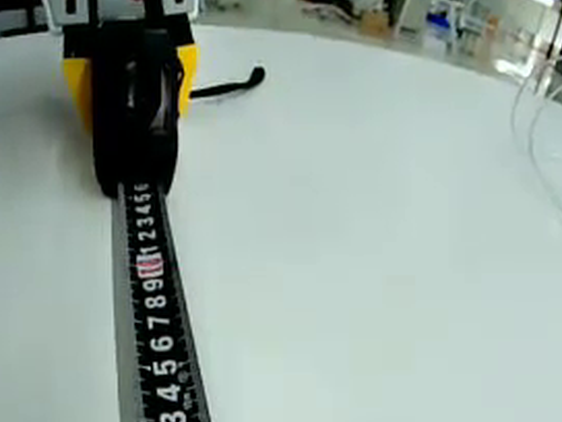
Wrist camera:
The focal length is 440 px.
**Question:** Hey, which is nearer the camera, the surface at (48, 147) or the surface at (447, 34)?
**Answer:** the surface at (48, 147)

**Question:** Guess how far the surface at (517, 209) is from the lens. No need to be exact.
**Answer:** 317 millimeters

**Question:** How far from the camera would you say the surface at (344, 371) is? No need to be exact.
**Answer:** 165 millimeters

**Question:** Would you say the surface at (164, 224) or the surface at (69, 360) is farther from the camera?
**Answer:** the surface at (164, 224)

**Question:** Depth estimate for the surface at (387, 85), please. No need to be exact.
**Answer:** 474 millimeters

